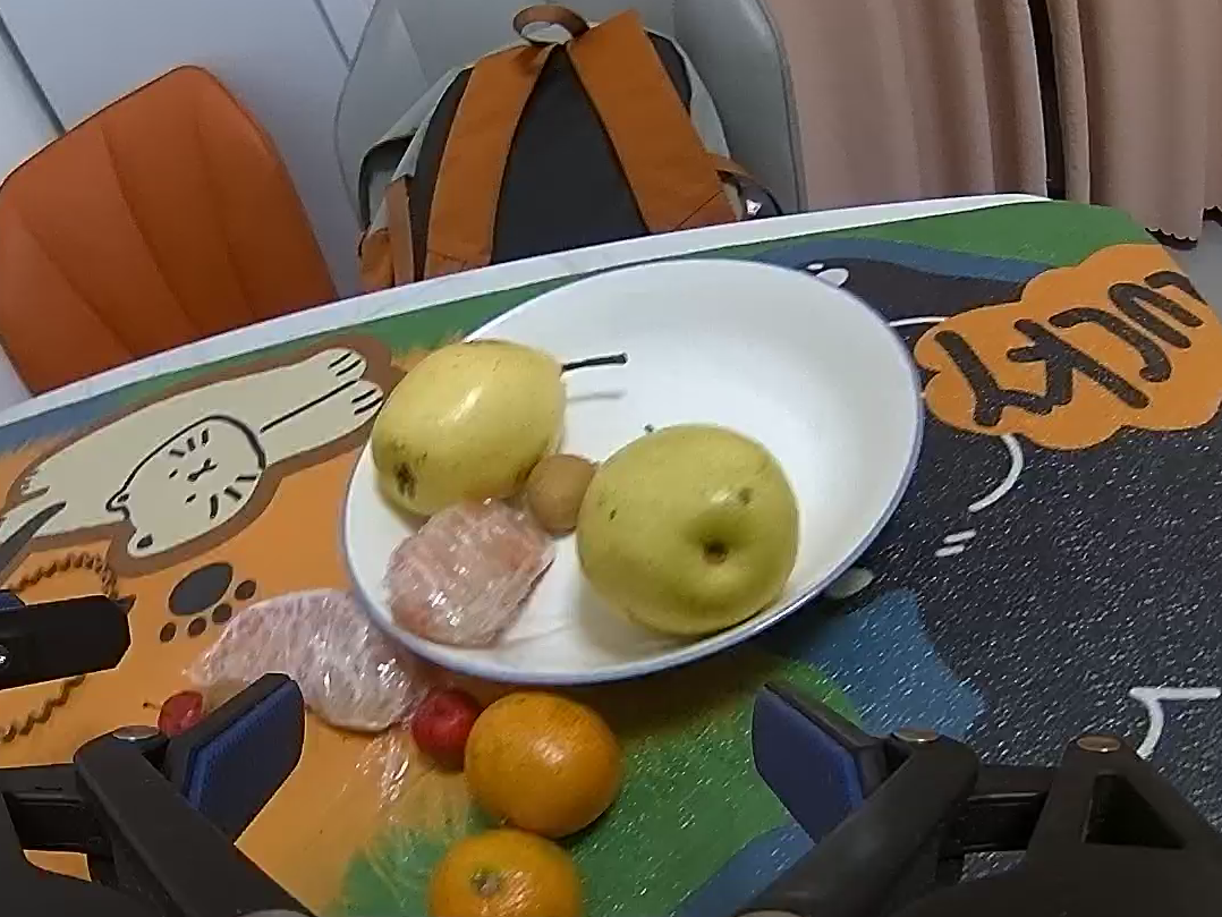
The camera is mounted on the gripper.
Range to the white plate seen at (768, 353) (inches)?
About 12.7 in.
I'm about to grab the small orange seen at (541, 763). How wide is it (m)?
About 0.042 m.
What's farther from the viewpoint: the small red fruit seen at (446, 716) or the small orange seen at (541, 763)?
The small red fruit.
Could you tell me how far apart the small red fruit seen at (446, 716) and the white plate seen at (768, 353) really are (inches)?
About 7.3 in.
